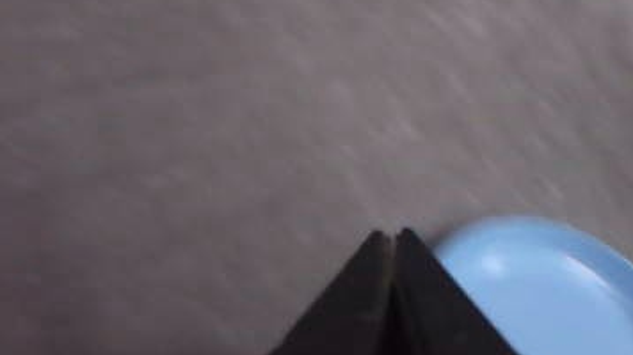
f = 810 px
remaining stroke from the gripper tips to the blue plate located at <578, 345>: 29.5 cm.
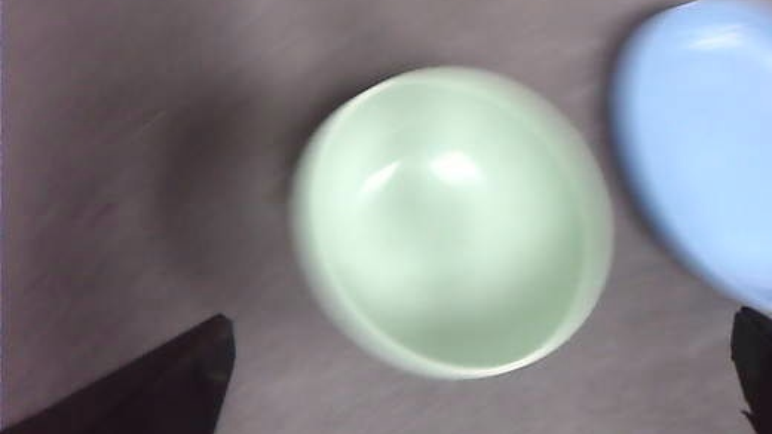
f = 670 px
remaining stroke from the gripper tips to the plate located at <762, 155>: 29.0 cm.
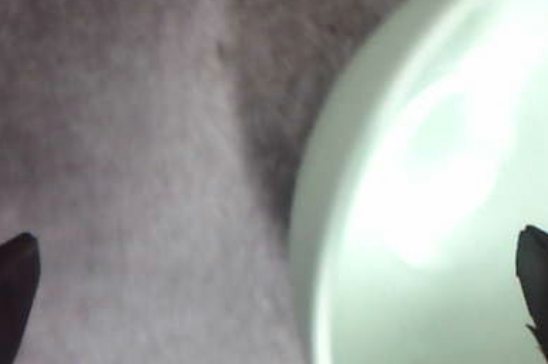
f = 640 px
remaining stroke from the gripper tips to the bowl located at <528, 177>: 5.5 cm.
